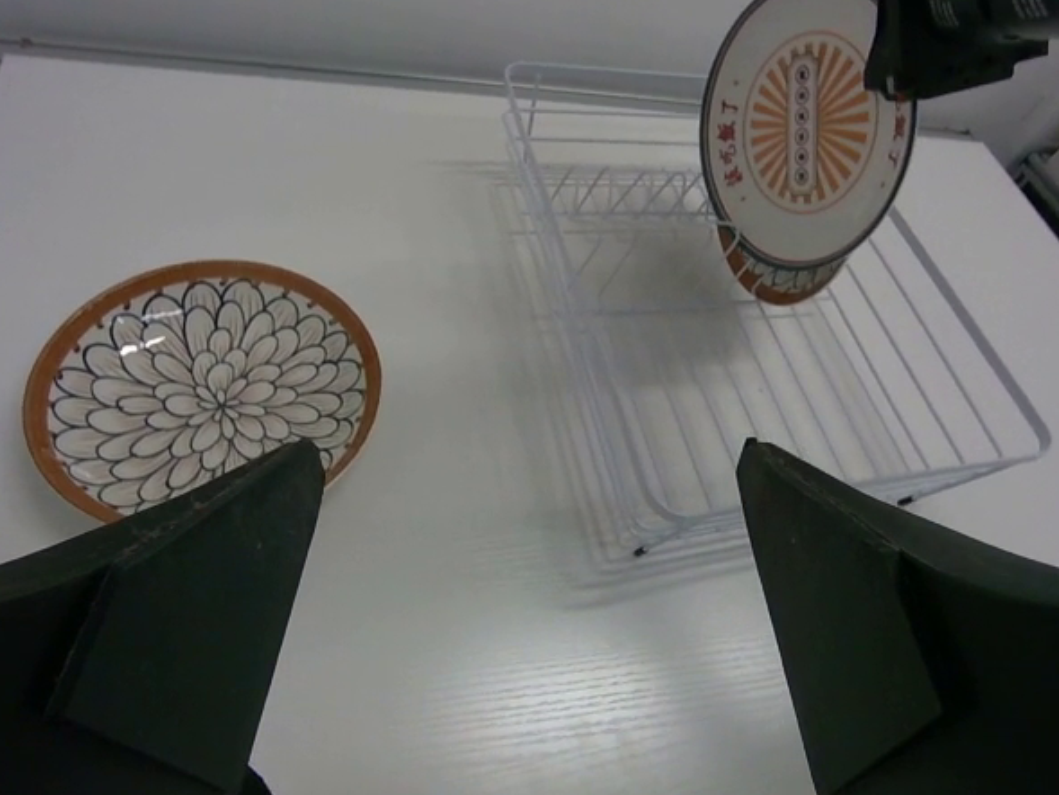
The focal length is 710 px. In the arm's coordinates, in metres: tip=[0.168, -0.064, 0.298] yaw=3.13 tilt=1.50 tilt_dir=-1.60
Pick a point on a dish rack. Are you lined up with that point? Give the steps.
Dish rack: at (662, 526)
Going straight down, the gripper lands at: (410, 721)
Gap right in the image ~ 0.160 m
Gap up in the image ~ 0.131 m
Image right, in the arm's axes = (cos(yaw), sin(yaw)) = (cos(3.13), sin(3.13)) = (-1.000, 0.012)
Image up, in the arm's axes = (-sin(yaw), cos(yaw)) = (-0.012, -1.000)
Move = gap right * image right + gap up * image up = 0.160 * (-1.000, 0.012) + 0.131 * (-0.012, -1.000) = (-0.162, -0.129) m
Target = tip + move = (0.168, -0.064) + (-0.162, -0.129) = (0.006, -0.193) m
Length of the move = sqrt((-0.162)**2 + (-0.129)**2) = 0.207 m
Lined up (within 0.02 m)? 0.207 >= 0.02, so no
